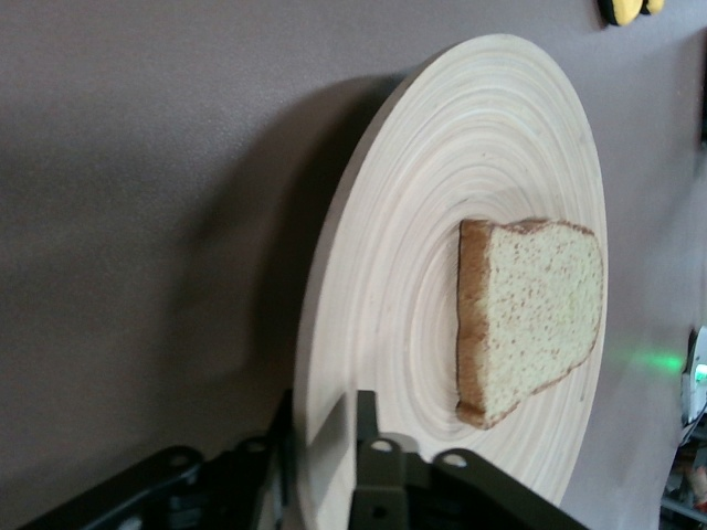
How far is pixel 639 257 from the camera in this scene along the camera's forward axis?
0.577 m

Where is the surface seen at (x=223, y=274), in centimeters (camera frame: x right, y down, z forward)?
(-4.8, 0.2, 15.5)

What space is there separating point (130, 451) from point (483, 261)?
17.6 centimetres

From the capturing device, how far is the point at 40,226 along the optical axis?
0.116m

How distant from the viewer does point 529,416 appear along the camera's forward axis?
11.42 inches

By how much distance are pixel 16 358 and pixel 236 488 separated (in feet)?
0.241

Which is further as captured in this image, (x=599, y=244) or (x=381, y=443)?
(x=599, y=244)

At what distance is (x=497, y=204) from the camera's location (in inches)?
9.78

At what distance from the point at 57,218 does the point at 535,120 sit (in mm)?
236

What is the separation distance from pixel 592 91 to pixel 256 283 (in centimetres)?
39.6

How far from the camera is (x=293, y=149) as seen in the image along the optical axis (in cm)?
17.2

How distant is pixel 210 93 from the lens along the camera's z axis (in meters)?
0.146

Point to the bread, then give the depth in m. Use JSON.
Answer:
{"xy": [535, 315], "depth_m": 0.261}

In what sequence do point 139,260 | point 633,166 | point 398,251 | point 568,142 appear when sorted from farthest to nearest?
1. point 633,166
2. point 568,142
3. point 398,251
4. point 139,260

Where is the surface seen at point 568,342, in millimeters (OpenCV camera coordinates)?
(143, 50, 289)

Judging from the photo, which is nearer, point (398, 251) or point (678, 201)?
point (398, 251)

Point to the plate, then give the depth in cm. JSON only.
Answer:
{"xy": [409, 277], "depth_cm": 19.9}

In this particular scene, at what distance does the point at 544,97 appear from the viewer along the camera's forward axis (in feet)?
0.790

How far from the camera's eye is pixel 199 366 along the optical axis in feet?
0.497
